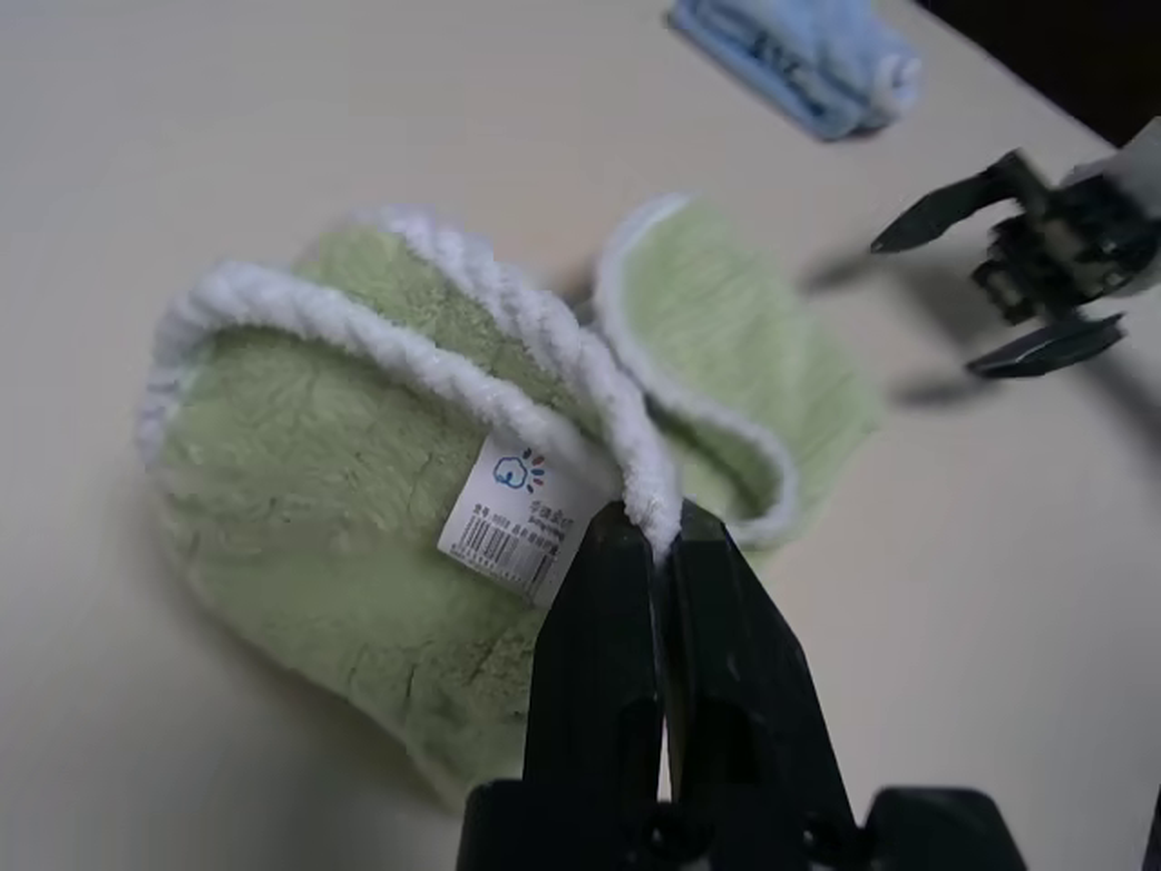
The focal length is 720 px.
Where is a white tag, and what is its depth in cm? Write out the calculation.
Position in the image: (526, 519)
Edges: (490, 576), (555, 458)
Span in the image = √((555 − 490)² + (576 − 458)²) = 135 px
Physical span ≈ 2.4 cm
Depth = focal length × physical span ÷ span in the image = 720 × 2.4 ÷ 135 = 12.8 cm
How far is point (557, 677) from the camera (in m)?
0.079
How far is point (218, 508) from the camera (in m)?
0.129
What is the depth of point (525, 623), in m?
0.128
